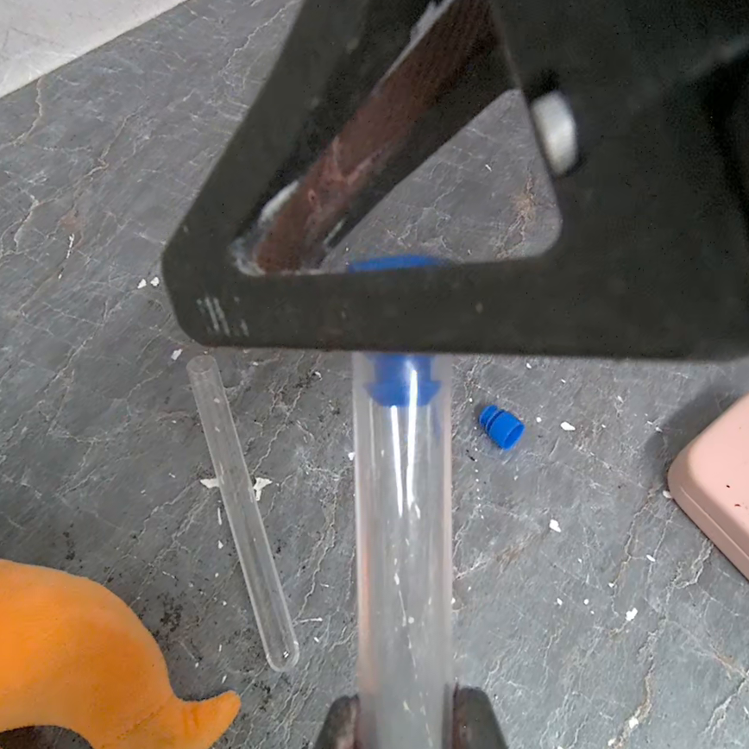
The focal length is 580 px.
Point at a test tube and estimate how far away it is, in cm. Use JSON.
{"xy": [275, 628], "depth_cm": 24.6}
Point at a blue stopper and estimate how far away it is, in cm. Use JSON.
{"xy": [500, 423], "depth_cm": 28.5}
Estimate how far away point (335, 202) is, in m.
0.10
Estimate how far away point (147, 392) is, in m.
0.31
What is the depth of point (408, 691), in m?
0.09
